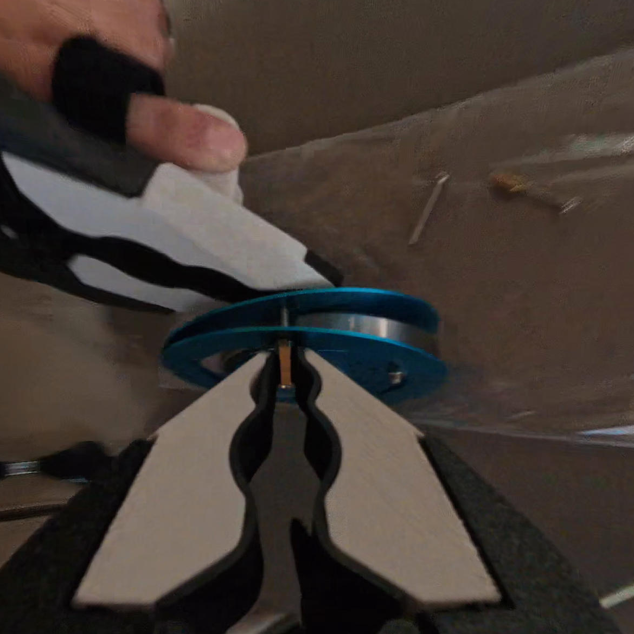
Tell me the distance from the camera to pixel x=498, y=371. [centimeters]
20.8

If I'm looking through this camera, how far away is pixel x=320, y=460 (centimeters)?
9.9

distance camera pixel x=566, y=318
[centimeters]
20.2

I want to know how far pixel x=254, y=586 is from the camera. [centimeters]
6.8

How far off is pixel x=325, y=293 from whoever took this picture (centimeters)?
14.5

Is pixel x=459, y=384 farther from the camera than pixel x=13, y=57?
Yes.

Give the 3D distance separating pixel x=254, y=586 and pixel x=498, y=371. [centimeters]
17.0

